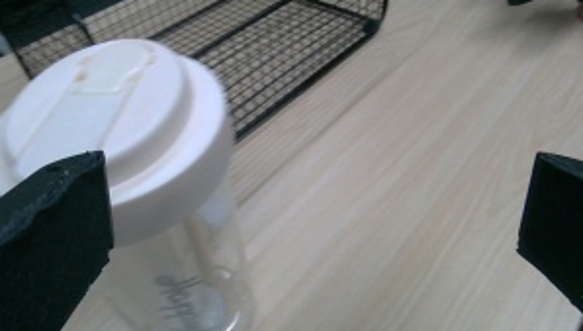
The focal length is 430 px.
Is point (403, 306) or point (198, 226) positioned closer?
point (198, 226)

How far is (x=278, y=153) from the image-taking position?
367 mm

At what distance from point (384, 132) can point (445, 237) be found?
111 millimetres

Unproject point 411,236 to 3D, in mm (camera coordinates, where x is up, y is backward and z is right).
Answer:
(-49, -304, 84)

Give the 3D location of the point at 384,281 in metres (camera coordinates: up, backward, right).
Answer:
(-0.075, -0.284, 0.060)

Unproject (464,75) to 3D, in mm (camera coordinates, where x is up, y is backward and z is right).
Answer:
(90, -421, 172)

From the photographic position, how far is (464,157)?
350 millimetres

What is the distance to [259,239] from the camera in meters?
0.311

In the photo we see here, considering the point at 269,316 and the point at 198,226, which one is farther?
the point at 269,316

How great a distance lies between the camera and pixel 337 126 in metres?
0.385

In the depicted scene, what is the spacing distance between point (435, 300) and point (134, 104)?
22.2cm

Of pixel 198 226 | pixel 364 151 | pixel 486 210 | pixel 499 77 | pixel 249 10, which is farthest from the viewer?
pixel 249 10

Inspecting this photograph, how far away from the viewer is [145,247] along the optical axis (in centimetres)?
14.8

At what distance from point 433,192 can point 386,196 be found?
0.036m

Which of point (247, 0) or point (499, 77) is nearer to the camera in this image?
point (499, 77)

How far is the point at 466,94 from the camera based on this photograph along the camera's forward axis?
402 millimetres

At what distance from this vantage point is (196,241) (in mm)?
164

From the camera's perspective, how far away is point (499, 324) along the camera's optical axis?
26.1 centimetres

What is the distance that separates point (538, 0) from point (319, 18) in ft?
0.871

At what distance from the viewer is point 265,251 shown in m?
0.304

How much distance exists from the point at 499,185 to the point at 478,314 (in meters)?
0.108

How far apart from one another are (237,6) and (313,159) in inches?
11.36

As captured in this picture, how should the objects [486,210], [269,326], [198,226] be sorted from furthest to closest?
[486,210] > [269,326] > [198,226]
